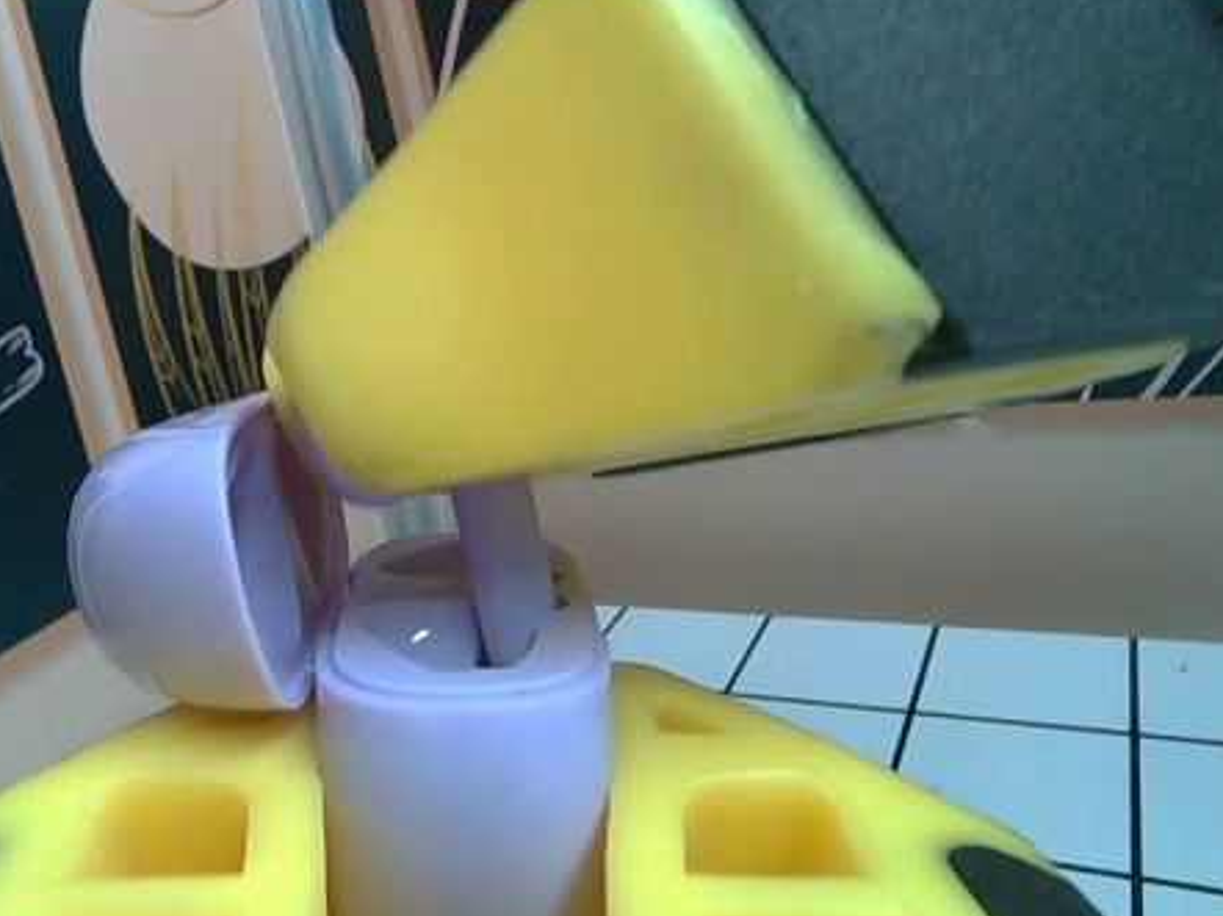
(1) The lilac case at (460, 790) doesn't move. Which direction in the frame, up or down, does the lilac earbud have to travel to reach it?
Solution: down
(2) Based on the image, is the lid less than 3 cm across?
Solution: yes
(3) left or right: which way does the lilac case at (460, 790) go to reach the lid?
Solution: left
(4) In camera-relative terms, what left/right, up/down and forward/back movement carries the lid at (189, 593) to the position of the lilac earbud at (502, 571)? (in centimeters)
Solution: 2.0 cm right, 0.1 cm up and 0.4 cm forward
